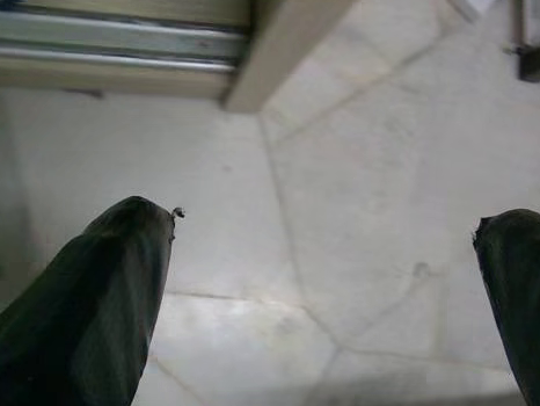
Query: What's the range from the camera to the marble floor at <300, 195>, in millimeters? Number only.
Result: 646
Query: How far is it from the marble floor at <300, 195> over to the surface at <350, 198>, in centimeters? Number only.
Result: 7.4
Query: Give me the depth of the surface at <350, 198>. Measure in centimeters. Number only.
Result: 66.3
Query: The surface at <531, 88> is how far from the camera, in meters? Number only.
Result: 0.756
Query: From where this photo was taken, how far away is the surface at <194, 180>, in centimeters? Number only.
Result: 61.1
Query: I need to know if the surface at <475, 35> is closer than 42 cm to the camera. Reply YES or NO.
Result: NO
